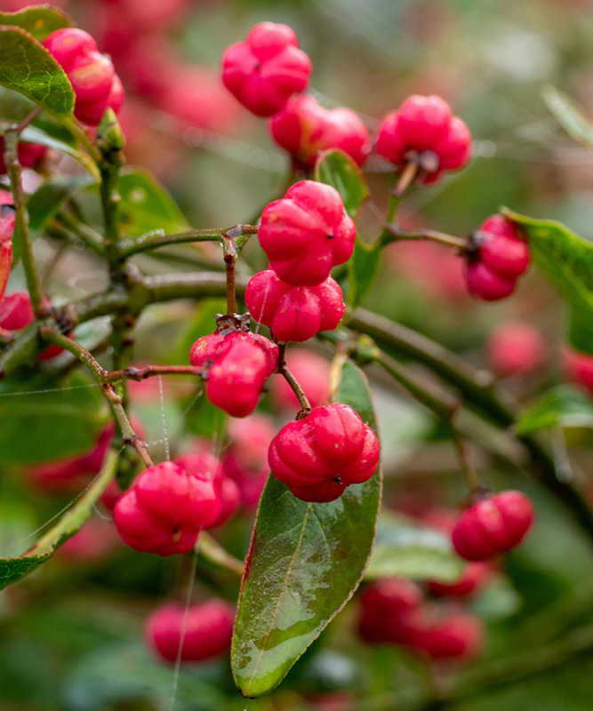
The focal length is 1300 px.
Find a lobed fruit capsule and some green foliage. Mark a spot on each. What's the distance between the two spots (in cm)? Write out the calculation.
Lobed fruit capsule: pixel (324, 453), depth ≈ 15.4 cm
Green foliage: pixel (300, 566), depth ≈ 16.0 cm
Offset in the image plane ≈ 1.5 cm
Depth offset = 16.0 - 15.4 = 0.6 cm
Total distance = sqrt(offset in the image plane^2 + depth offset^2) = sqrt(1.5^2 + 0.6^2) = 1.6 cm
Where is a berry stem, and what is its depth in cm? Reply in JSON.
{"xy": [292, 382], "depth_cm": 15.5}
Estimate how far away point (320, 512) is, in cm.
16.5
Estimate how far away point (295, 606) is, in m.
0.16
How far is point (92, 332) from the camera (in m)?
0.20
